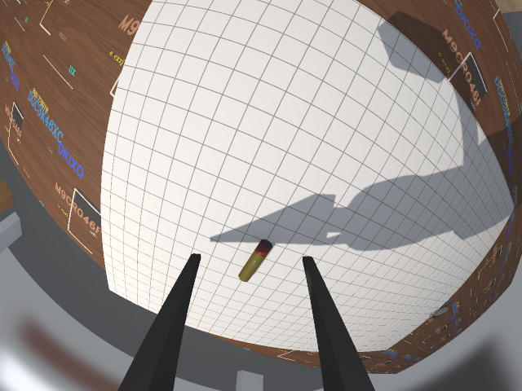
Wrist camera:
### image from the wrist: is it up or down to get on the plug
down

### I'm aiming for the plug: left or right from here?
right

### lateral delta fingertips to the battery
Measure in cm. Count right as positive.
0.3

### alignment move for the spot at (266, 39)? Measure in cm. Positive means right and up.
[1.0, 14.8]

### Should you shift left or right to be lined up with the spot at (169, 181)?
left

### Report the distance the battery lies ahead of the fingertips along the gripper's heading. Measure in cm.
0.6

### is the spot at (108, 186) more right than the gripper fingers
No

### tell me up or down in the wrist image to point at the spot at (169, 181)
up

